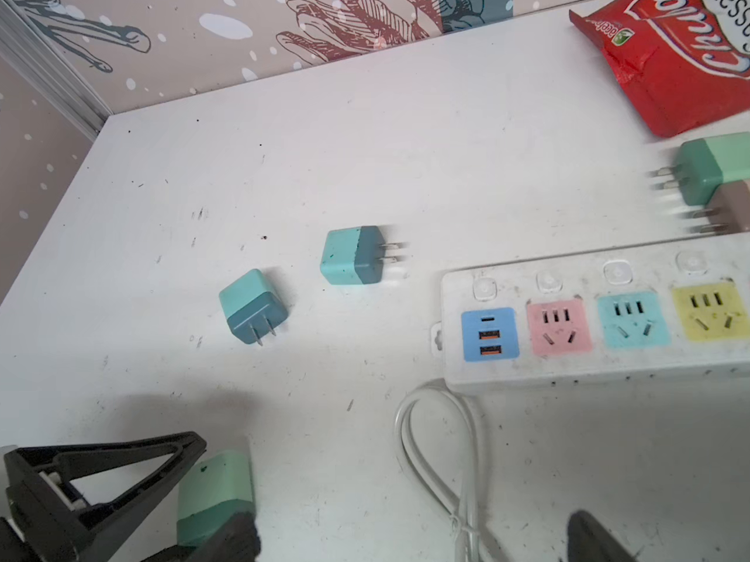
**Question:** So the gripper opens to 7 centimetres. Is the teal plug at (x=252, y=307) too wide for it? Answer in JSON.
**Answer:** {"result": false}

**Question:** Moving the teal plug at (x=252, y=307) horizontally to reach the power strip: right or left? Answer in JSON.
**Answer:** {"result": "right"}

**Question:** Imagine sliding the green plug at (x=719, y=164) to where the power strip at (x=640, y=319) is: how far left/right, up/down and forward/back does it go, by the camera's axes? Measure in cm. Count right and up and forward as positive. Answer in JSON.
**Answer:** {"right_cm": -7.7, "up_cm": -9.9, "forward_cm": -3.8}

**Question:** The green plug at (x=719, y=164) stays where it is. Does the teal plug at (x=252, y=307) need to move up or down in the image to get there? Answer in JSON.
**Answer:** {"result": "up"}

